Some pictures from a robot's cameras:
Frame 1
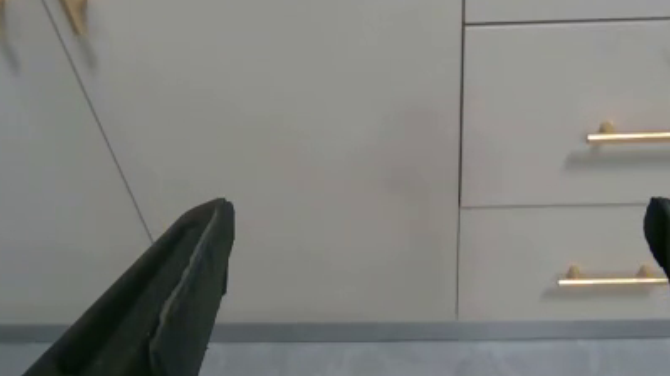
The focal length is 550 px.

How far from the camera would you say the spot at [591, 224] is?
Around 61.3 cm.
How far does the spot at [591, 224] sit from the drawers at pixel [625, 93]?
Around 16.7 cm.
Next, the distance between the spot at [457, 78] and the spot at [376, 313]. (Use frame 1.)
Around 35.3 cm.
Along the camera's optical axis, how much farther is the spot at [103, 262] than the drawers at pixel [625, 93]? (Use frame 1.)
Around 24.4 cm.
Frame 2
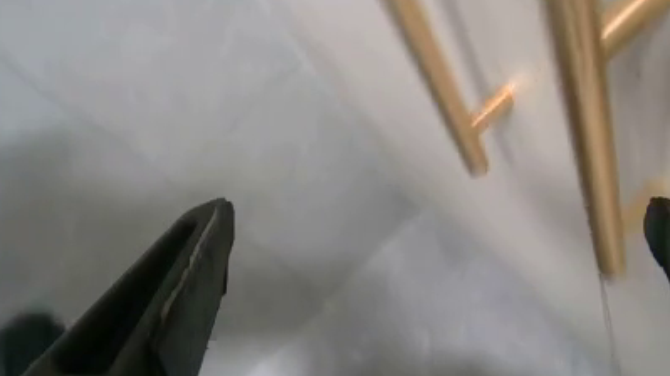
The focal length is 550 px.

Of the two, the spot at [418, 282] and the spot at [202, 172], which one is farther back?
The spot at [418, 282].
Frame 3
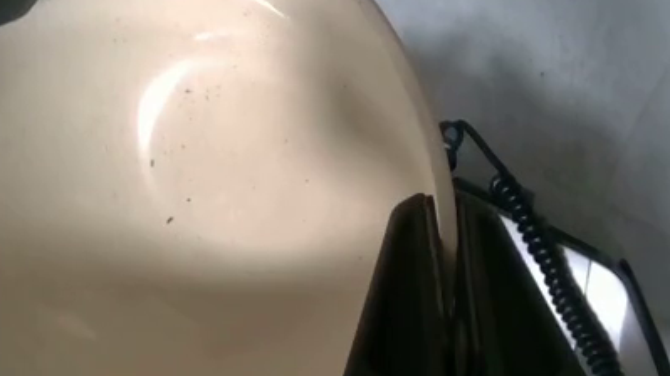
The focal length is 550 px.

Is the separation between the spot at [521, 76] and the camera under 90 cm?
Yes.
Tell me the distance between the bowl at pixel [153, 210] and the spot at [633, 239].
Around 57.0 cm.
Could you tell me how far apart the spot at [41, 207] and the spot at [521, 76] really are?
Around 57.3 cm.
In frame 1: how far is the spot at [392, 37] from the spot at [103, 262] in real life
Around 49.0 cm.
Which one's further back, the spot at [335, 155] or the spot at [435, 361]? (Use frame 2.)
The spot at [435, 361].
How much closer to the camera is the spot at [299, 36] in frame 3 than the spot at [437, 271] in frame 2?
73.5 cm.
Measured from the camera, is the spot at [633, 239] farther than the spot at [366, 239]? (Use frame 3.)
Yes.
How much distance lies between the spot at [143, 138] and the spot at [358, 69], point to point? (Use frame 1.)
Around 24.8 cm.
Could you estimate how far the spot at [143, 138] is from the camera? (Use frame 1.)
Around 62.5 cm.
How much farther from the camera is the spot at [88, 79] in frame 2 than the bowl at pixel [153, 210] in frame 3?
32.3 cm.
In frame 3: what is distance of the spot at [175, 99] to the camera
Around 19.1 cm.
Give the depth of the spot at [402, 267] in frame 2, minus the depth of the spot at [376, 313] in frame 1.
15.1 cm.
